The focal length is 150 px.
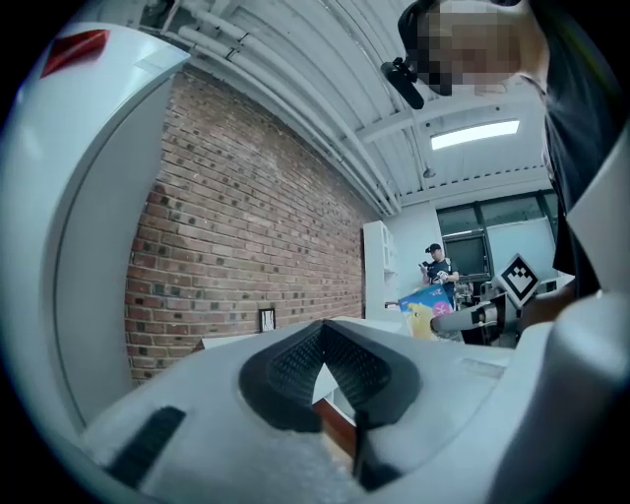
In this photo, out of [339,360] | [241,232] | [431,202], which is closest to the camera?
[339,360]

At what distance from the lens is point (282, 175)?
110.5cm

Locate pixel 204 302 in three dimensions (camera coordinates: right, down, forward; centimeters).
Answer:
(-56.9, 26.9, 60.5)

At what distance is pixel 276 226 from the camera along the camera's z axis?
3.324 feet

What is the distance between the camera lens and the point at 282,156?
1.13 metres

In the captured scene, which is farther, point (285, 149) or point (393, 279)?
point (393, 279)

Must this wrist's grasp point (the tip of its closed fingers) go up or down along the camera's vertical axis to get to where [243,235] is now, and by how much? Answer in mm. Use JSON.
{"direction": "up", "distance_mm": 130}

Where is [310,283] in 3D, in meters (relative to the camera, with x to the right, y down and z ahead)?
(-0.070, 0.291, 1.195)

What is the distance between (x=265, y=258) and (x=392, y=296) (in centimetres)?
211.5

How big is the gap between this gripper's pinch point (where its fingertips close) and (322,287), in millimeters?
1227

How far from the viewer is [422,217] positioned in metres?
2.55

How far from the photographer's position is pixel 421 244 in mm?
2468

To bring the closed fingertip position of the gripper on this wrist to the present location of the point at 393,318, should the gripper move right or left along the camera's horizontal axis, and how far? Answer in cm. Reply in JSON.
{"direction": "right", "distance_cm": 85.2}

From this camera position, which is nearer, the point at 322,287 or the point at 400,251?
the point at 322,287

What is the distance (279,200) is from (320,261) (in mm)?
630

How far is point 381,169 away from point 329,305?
2259 mm

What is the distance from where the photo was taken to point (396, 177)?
236.0 centimetres

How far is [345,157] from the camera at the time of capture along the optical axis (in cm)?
163.5

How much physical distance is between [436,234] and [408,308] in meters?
2.93

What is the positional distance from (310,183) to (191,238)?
1110 millimetres

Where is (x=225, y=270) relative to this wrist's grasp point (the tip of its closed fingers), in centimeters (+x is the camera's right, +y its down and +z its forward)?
(-50.9, 6.3, 60.9)

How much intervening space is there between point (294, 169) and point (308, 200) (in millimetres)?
304

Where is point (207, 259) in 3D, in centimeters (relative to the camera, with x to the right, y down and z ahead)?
(-56.8, 5.5, 65.0)

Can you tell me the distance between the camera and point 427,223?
247.3 centimetres

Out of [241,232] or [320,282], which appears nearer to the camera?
[241,232]

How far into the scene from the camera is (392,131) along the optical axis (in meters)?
1.34

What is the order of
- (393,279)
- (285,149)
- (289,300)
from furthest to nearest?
1. (393,279)
2. (285,149)
3. (289,300)
